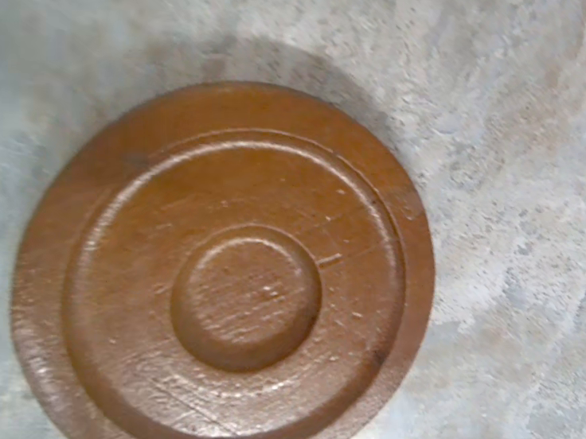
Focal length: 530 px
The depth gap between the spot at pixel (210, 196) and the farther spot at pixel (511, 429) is 0.052 m.
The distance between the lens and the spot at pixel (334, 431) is 0.170 m.
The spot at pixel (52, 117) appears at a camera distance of 0.140 m.
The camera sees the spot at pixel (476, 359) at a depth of 0.183 m.
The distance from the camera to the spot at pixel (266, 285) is 0.157 m.
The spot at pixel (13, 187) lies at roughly 0.144 m from the camera.
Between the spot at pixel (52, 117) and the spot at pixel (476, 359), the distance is 0.147 m.
